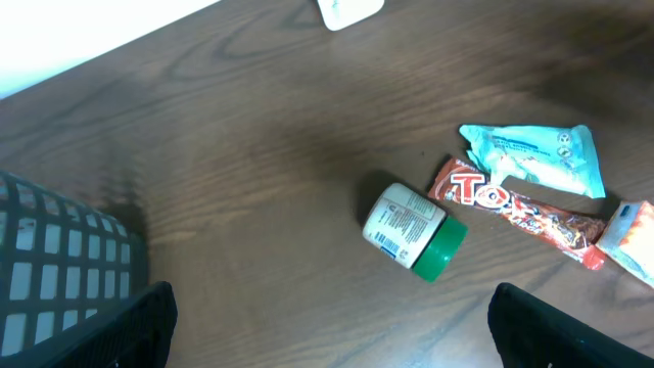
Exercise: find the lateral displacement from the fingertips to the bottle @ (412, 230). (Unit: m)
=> Maybe 0.074 m right.
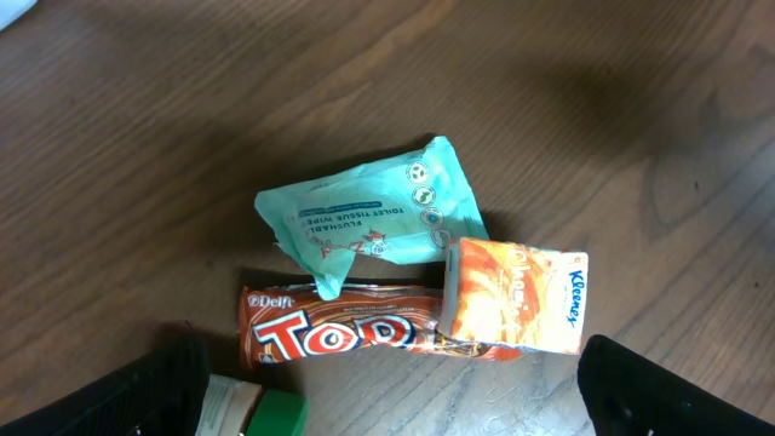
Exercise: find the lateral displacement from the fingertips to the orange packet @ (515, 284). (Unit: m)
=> Maybe 0.063 m right.
